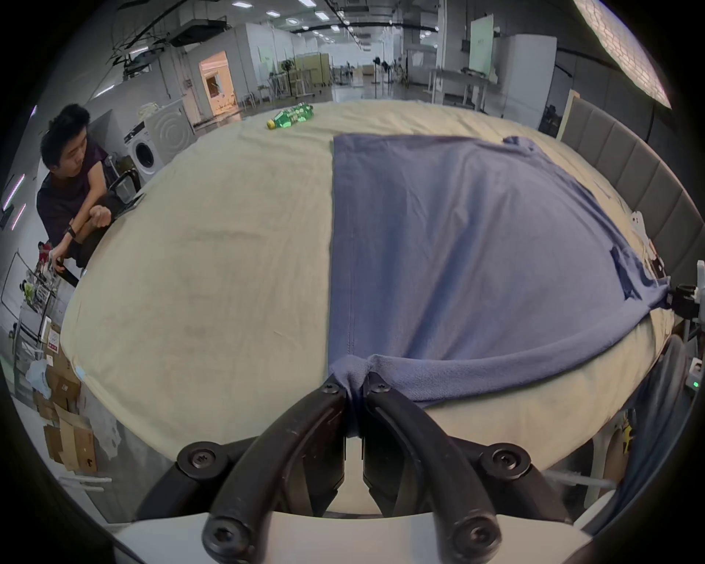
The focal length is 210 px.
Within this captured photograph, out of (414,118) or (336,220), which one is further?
(414,118)

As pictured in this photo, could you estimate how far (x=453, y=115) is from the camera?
1.724ft

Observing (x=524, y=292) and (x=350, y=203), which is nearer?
(x=524, y=292)

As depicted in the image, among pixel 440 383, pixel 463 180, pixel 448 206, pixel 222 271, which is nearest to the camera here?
pixel 440 383

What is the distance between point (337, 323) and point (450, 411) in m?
0.106

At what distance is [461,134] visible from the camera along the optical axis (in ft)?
1.278

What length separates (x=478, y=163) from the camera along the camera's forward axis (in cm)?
29.2

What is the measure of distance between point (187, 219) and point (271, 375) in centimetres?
28.7

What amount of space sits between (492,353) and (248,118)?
1.206 metres

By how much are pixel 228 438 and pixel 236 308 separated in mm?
108

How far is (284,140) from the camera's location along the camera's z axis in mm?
390

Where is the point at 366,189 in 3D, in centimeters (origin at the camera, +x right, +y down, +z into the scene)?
(1.8, -11.7, 24.6)

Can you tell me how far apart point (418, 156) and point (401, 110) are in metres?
0.433

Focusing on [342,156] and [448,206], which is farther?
[342,156]

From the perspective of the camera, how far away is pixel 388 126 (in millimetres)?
403

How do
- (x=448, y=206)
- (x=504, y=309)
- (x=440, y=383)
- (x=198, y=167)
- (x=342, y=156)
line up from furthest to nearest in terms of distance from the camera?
(x=198, y=167), (x=342, y=156), (x=448, y=206), (x=504, y=309), (x=440, y=383)

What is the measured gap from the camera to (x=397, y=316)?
0.154 m

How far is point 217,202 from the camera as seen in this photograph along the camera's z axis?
0.867 ft

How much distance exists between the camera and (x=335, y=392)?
0.273ft

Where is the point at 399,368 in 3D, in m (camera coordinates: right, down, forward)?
(0.029, 0.053, 0.121)

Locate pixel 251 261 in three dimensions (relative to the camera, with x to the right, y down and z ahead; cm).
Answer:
(-10.1, -2.1, 19.2)

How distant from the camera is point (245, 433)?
0.359ft

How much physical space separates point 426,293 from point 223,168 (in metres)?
0.457
